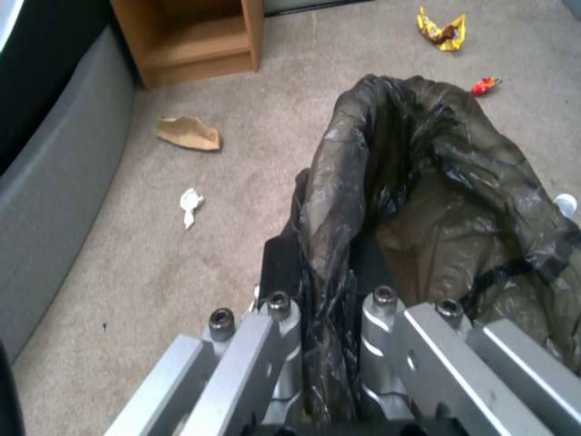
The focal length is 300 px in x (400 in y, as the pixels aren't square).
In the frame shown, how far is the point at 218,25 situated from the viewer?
106.5 cm

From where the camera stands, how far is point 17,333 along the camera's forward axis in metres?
0.561

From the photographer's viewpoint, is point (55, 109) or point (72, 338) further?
point (55, 109)

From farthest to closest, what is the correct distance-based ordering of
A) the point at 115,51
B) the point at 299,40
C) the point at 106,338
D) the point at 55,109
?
1. the point at 299,40
2. the point at 115,51
3. the point at 55,109
4. the point at 106,338

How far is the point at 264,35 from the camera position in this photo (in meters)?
1.117

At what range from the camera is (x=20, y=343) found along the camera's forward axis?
572 millimetres

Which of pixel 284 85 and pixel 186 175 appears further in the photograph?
pixel 284 85

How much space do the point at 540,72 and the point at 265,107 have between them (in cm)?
73.8

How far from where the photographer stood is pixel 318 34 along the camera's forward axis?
106.6 cm

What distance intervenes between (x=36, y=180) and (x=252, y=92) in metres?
0.566

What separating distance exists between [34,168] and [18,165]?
2.4 centimetres

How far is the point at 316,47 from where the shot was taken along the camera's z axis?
1020mm

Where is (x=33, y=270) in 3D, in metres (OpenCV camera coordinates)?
(-0.505, 0.070, 0.589)

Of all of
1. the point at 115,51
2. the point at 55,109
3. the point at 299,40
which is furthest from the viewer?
the point at 299,40

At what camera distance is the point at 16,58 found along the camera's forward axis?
604 millimetres

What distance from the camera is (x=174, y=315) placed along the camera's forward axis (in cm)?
58.8

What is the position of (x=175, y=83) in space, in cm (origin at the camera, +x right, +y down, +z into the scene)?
(-38.8, -36.1, 102.2)

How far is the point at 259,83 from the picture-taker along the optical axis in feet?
3.121

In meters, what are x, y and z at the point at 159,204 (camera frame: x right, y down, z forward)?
(-0.322, -0.035, 0.742)

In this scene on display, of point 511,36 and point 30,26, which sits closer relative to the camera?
point 30,26

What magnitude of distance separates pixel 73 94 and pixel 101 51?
0.528 feet

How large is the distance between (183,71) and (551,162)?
1.024m

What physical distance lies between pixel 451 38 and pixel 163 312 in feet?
3.131
